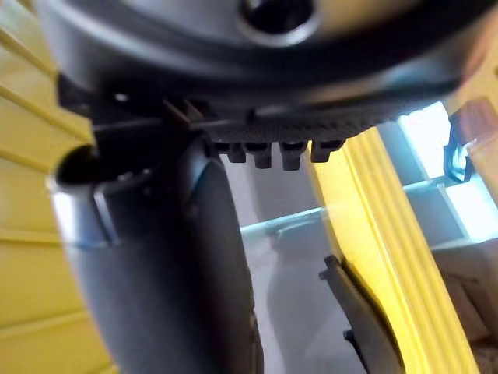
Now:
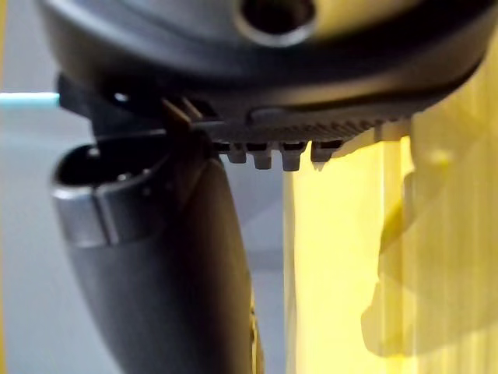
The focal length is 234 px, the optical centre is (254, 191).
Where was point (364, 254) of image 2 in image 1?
out of view
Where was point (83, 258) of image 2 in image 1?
on the gripper
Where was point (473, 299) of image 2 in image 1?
out of view
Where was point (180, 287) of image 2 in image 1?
on the gripper
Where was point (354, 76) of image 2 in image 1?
on the gripper
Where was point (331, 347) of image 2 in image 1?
out of view
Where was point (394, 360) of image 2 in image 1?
out of view
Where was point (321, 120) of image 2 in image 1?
on the gripper
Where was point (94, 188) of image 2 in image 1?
on the gripper
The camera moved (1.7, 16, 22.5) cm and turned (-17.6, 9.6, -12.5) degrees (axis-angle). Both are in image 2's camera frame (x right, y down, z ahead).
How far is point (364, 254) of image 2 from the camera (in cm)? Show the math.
In image 1: out of view, so can't triangulate
Depth by eye ≈ 13.0 cm
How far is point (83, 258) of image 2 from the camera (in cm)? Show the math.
In image 1: it moves with the camera, so can't triangulate
Depth by eye ≈ 4.6 cm
